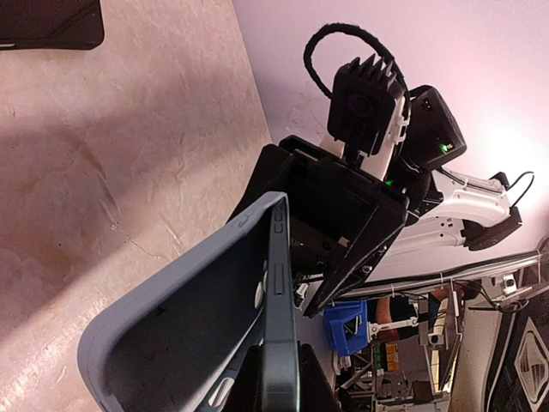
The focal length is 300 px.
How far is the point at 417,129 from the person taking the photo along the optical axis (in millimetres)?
237

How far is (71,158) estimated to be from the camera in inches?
6.95

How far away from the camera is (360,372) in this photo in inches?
135.70

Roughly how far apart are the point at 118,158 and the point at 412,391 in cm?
405.1

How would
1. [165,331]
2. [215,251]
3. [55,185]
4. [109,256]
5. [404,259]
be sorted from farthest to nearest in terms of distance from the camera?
[404,259]
[109,256]
[55,185]
[215,251]
[165,331]

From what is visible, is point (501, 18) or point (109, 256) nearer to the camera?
point (109, 256)

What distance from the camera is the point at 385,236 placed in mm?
169

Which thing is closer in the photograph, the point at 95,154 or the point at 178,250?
the point at 95,154

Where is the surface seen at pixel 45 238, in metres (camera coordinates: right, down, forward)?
(-0.141, 0.019, 0.148)

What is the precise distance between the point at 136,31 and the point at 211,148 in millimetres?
178

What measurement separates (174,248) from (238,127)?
27.2 centimetres

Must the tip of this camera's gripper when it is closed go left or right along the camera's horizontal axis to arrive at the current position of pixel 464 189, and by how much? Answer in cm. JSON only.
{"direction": "right", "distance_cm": 24.1}

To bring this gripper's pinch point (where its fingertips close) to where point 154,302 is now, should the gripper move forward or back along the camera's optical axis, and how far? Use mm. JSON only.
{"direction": "back", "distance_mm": 20}

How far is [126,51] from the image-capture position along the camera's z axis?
0.241 m

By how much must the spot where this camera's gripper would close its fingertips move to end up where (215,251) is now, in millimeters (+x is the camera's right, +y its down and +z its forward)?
(-22, -35, 7)

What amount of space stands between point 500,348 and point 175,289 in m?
5.397

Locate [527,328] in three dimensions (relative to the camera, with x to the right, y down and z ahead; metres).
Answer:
(3.453, 1.670, 2.908)

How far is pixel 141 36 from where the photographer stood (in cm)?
26.4

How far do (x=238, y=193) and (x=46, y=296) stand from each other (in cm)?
32.3

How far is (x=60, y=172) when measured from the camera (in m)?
0.166

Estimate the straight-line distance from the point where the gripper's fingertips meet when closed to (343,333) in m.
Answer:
0.794

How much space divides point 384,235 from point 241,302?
0.093 meters

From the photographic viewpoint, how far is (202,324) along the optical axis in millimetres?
100

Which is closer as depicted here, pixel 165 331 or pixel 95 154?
pixel 165 331

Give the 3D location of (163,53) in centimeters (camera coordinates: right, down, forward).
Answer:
(-12.8, -17.4, 30.0)

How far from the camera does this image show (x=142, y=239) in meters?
0.236

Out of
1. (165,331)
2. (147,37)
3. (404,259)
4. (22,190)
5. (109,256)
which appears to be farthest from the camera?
(404,259)
